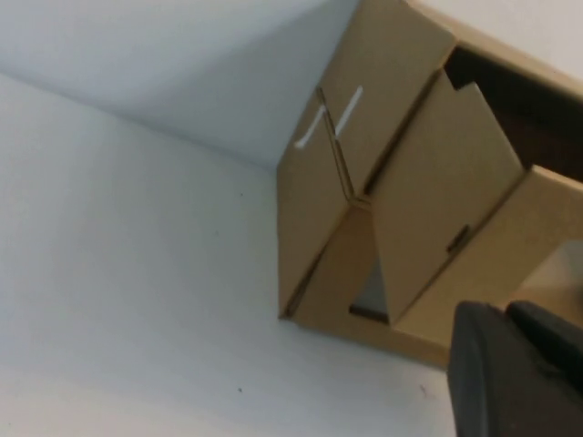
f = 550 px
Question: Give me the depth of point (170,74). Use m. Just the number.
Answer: 0.677

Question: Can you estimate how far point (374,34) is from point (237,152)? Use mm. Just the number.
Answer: 271

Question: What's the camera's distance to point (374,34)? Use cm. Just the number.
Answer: 52.2

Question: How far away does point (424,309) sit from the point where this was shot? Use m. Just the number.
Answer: 0.293

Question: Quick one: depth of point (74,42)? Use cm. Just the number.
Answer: 65.3

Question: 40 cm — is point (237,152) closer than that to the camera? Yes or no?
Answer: no

